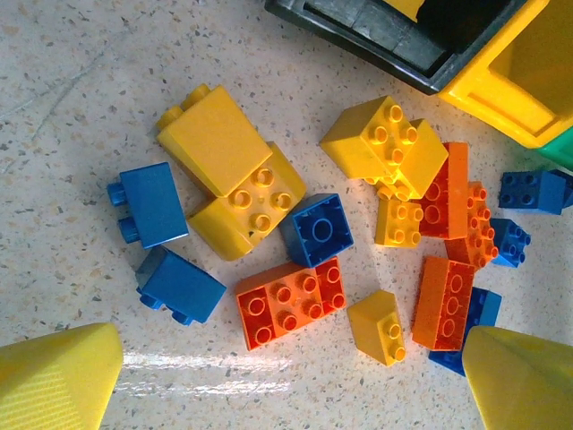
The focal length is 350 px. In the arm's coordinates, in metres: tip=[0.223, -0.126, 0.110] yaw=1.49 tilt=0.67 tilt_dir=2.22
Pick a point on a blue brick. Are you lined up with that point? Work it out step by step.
Blue brick: pixel (170, 281)
Going straight down, the gripper lands at: (211, 286)
Error right in the image ~ -0.017 m
Error up in the image ~ 0.005 m
Image right, in the arm's axes = (cos(yaw), sin(yaw)) = (cos(1.49), sin(1.49)) = (0.081, 0.997)
Image up, in the arm's axes = (-sin(yaw), cos(yaw)) = (-0.997, 0.081)
Move = error right * image right + error up * image up = -0.017 * (0.081, 0.997) + 0.005 * (-0.997, 0.081) = (-0.006, -0.017) m
New position = tip + move = (0.223, -0.126) + (-0.006, -0.017) = (0.217, -0.143) m
Distance to move = sqrt((-0.006)**2 + (-0.017)**2) = 0.018 m
Lined up (within 0.02 m)? 0.018 < 0.02, so yes
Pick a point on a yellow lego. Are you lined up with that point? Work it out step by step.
Yellow lego: pixel (374, 320)
Going straight down, the gripper lands at: (211, 286)
Error right in the image ~ 0.101 m
Error up in the image ~ -0.034 m
Image right, in the arm's axes = (cos(yaw), sin(yaw)) = (cos(1.49), sin(1.49)) = (0.081, 0.997)
Image up, in the arm's axes = (-sin(yaw), cos(yaw)) = (-0.997, 0.081)
Move = error right * image right + error up * image up = 0.101 * (0.081, 0.997) + (-0.034) * (-0.997, 0.081) = (0.042, 0.098) m
New position = tip + move = (0.223, -0.126) + (0.042, 0.098) = (0.265, -0.028) m
Distance to move = sqrt(0.042**2 + 0.098**2) = 0.107 m
Lined up (within 0.02 m)? 0.107 >= 0.02, so no
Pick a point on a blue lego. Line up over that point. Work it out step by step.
Blue lego: pixel (146, 188)
Going straight down, the gripper lands at: (211, 286)
Error right in the image ~ -0.027 m
Error up in the image ~ 0.043 m
Image right, in the arm's axes = (cos(yaw), sin(yaw)) = (cos(1.49), sin(1.49)) = (0.081, 0.997)
Image up, in the arm's axes = (-sin(yaw), cos(yaw)) = (-0.997, 0.081)
Move = error right * image right + error up * image up = -0.027 * (0.081, 0.997) + 0.043 * (-0.997, 0.081) = (-0.045, -0.023) m
New position = tip + move = (0.223, -0.126) + (-0.045, -0.023) = (0.178, -0.149) m
Distance to move = sqrt((-0.045)**2 + (-0.023)**2) = 0.051 m
Already lined up (within 0.02 m)? 0.051 >= 0.02, so no
